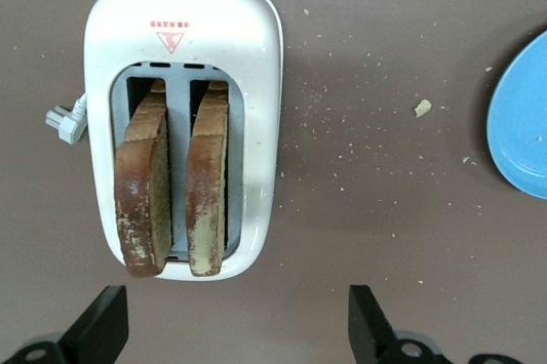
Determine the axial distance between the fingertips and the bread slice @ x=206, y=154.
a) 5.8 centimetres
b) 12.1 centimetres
a
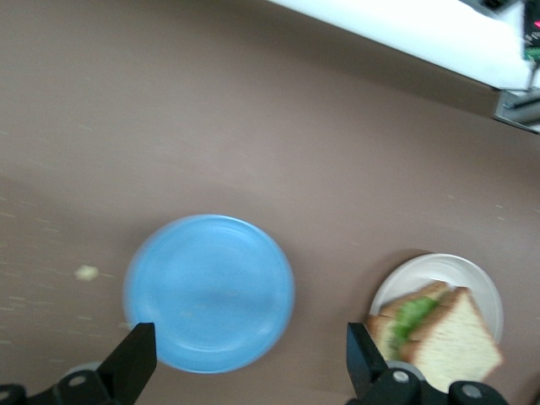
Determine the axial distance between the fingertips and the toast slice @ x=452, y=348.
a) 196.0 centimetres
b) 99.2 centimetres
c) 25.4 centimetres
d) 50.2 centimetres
c
